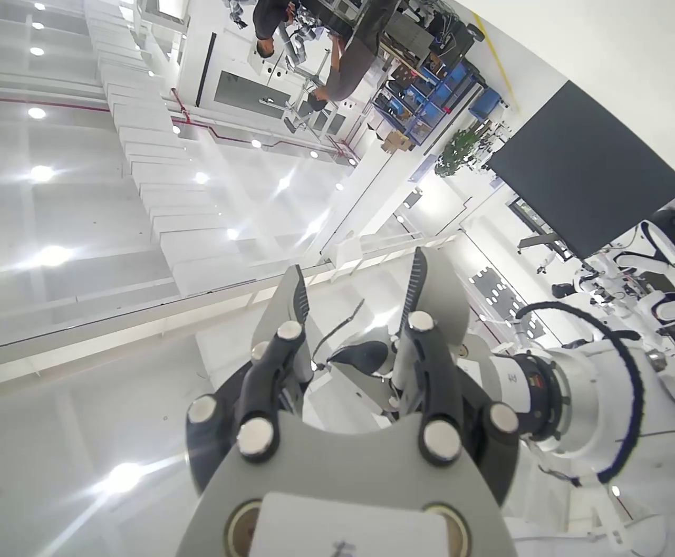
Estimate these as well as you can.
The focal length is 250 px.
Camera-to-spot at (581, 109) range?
1.087 m
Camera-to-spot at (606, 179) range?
1.088 m
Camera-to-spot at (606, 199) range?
1.107 m
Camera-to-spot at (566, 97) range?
1.115 m
